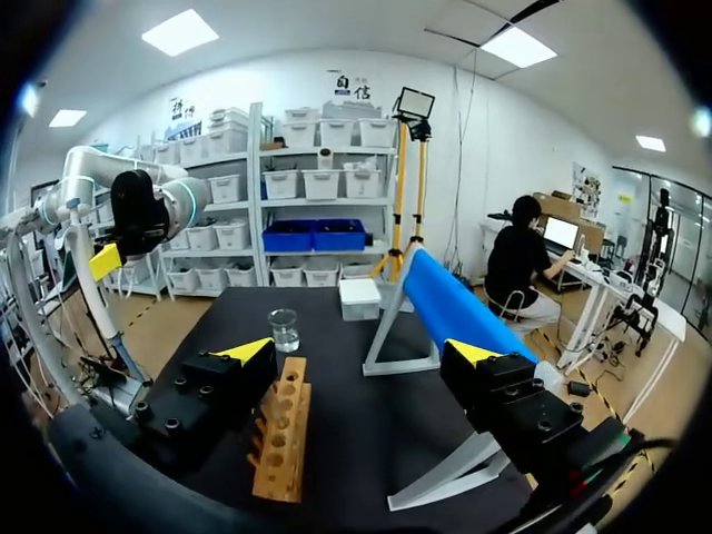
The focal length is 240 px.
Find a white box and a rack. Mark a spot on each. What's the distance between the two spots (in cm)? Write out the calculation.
White box: pixel (361, 295), depth ≈ 63.3 cm
Rack: pixel (282, 428), depth ≈ 23.5 cm
Offset across the image ≈ 16.2 cm
Depth offset = 63.3 - 23.5 = 39.8 cm
Distance = √(offset across the image² + depth offset²) = √(16.2² + 39.8²) = 43.0 cm
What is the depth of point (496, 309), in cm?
141.7
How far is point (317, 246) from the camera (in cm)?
187.6
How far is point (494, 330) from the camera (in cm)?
16.0
